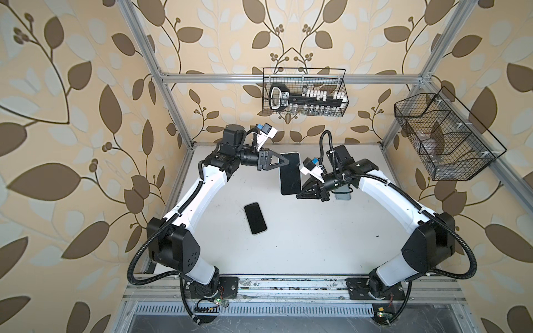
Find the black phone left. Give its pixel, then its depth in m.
(256, 219), 0.920 m
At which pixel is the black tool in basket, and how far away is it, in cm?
(280, 97), 84.7 cm
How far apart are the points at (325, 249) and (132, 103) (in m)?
0.960
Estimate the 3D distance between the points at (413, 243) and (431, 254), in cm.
3.7
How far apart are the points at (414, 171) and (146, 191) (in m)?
1.250
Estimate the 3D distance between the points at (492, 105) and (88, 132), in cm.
122.8
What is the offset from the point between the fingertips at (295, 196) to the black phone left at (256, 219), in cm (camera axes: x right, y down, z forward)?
-15.8, 13.7, 20.2
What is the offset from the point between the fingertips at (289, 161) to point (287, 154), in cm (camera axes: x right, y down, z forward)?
-0.5, -2.4, 0.1
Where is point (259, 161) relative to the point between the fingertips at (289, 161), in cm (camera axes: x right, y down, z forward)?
-9.3, -0.1, -4.8
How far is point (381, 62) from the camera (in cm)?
88.3
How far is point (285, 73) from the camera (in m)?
0.923
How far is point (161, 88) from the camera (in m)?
0.958
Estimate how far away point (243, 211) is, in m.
0.951
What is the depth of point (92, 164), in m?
0.612
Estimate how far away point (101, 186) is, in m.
0.644
